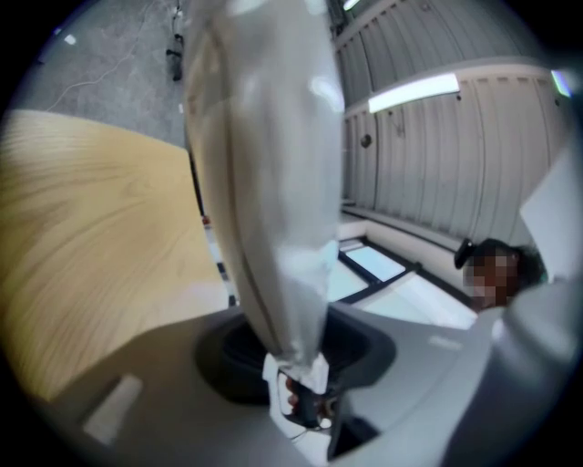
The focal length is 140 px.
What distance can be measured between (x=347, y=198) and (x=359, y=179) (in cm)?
49.8

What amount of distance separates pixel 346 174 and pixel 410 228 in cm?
172.1

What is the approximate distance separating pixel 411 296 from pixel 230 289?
6.311 ft

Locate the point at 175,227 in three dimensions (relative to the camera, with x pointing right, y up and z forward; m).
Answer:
(-0.264, 0.015, 0.252)

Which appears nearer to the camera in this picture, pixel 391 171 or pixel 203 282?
pixel 203 282

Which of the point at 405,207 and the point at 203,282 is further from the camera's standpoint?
the point at 405,207

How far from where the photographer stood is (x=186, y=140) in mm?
1562

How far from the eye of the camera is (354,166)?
2.356 m

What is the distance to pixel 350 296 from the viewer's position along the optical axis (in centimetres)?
95.7

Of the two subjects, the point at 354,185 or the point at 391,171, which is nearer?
the point at 391,171

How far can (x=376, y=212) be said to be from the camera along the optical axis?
77.04 inches

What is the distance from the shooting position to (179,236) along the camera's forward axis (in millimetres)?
268

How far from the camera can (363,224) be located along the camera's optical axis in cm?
198.2

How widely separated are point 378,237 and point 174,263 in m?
2.202

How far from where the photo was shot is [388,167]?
1.693m

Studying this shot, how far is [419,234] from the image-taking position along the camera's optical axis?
1298 millimetres

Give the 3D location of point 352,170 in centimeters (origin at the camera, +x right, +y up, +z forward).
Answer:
(117.4, 125.9, 241.6)
